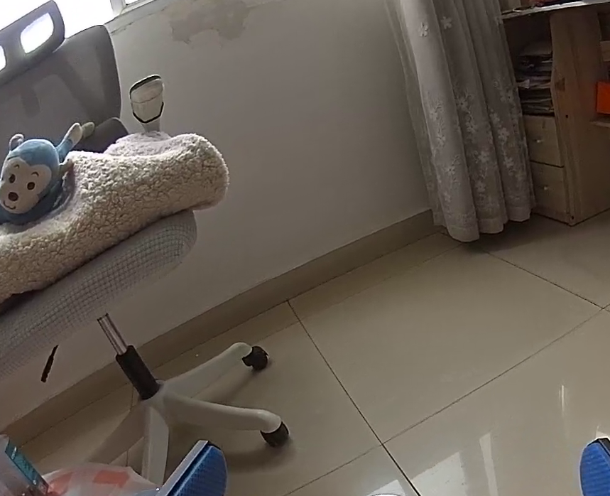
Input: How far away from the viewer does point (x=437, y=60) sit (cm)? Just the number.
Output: 109.5
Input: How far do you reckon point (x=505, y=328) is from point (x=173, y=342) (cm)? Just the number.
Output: 103.7
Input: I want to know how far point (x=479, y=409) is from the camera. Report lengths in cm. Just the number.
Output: 72.9
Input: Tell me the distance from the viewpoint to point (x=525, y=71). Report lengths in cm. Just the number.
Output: 120.7
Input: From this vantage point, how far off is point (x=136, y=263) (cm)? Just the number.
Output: 61.2
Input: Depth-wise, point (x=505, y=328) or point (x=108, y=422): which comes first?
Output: point (x=505, y=328)
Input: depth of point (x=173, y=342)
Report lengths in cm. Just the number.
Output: 140.4
